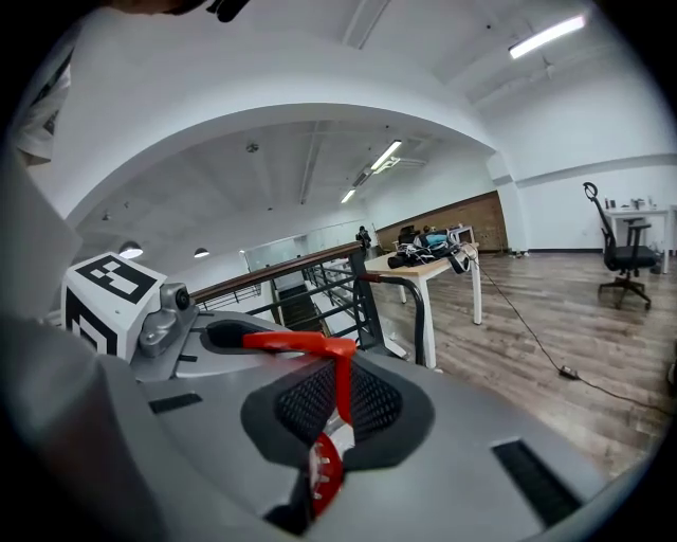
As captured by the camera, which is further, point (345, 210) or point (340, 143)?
point (345, 210)

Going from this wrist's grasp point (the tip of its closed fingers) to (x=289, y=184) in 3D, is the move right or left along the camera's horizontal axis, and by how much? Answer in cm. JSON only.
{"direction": "left", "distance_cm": 178.5}

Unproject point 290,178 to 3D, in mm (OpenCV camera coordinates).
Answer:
(-1629, -3020, 4462)

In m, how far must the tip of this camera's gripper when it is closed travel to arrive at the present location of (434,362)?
1.23

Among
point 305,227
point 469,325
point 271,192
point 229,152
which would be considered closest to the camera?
point 469,325

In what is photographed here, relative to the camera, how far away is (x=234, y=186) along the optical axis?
387.6 centimetres

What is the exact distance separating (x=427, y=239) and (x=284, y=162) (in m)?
4.21

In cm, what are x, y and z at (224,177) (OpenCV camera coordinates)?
(-310.7, -256.6, 328.4)

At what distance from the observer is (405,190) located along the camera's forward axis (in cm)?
484.3

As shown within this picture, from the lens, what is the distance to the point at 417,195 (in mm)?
4503

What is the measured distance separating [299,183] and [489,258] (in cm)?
587.9

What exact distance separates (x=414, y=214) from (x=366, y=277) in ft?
17.08

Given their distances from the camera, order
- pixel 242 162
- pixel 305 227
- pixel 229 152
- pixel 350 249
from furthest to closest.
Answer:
pixel 305 227 > pixel 242 162 > pixel 229 152 > pixel 350 249

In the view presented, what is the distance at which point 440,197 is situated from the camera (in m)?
3.82

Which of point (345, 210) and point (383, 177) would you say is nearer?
point (383, 177)

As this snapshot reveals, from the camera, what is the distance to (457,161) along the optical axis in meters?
2.92

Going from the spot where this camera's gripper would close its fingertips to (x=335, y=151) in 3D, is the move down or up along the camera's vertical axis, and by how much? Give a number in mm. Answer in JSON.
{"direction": "up", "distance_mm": 3184}

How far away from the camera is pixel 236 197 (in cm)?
449.0

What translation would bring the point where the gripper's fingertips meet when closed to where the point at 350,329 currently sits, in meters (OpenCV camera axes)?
(0.071, 0.360, 1.036)

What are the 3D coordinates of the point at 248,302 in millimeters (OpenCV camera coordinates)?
(-3937, 1183, 6069)

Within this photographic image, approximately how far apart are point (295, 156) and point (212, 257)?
17.629ft

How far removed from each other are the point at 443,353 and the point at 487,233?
366.4cm

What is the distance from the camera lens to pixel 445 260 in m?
0.94

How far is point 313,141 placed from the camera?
2.80 metres

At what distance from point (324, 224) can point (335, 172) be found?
99.57 inches

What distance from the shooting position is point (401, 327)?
1.70 m
